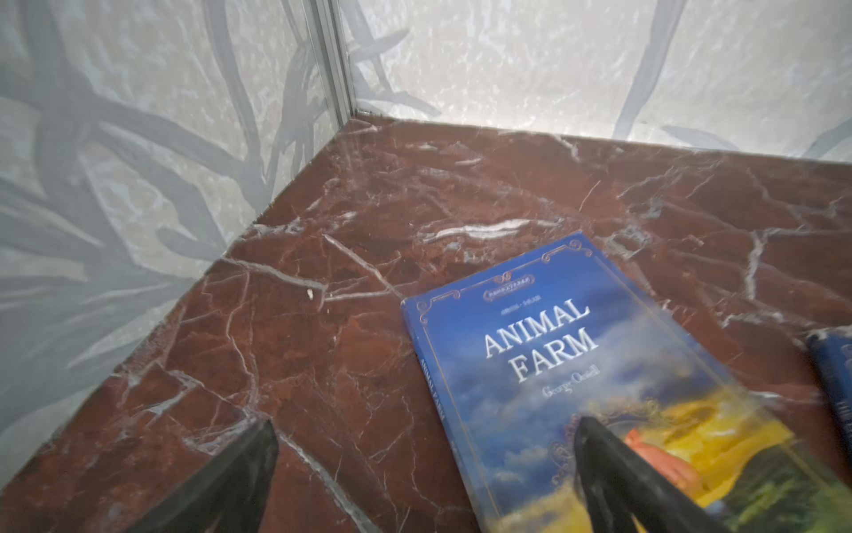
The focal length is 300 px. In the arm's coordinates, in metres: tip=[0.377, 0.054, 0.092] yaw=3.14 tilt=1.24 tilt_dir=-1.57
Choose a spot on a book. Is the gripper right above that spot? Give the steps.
Book: pixel (519, 359)
Spot straight below the gripper: (428, 487)
Gap right in the picture ≈ 0.056 m
Gap up in the picture ≈ 0.056 m
Picture right, in the arm's axes = (cos(yaw), sin(yaw)) = (cos(3.14), sin(3.14)) = (-1.000, 0.002)
Picture up, in the arm's axes = (-sin(yaw), cos(yaw)) = (-0.002, -1.000)
Move = gap right · picture right + gap up · picture up = 0.056 · (-1.000, 0.002) + 0.056 · (-0.002, -1.000) = (-0.056, -0.056) m
New position = tip + move = (0.377, 0.054) + (-0.056, -0.056) = (0.321, -0.002) m
Distance to move = √((-0.056)² + (-0.056)²) = 0.079 m
Lined up (within 0.02 m)? 0.079 ≥ 0.02, so no
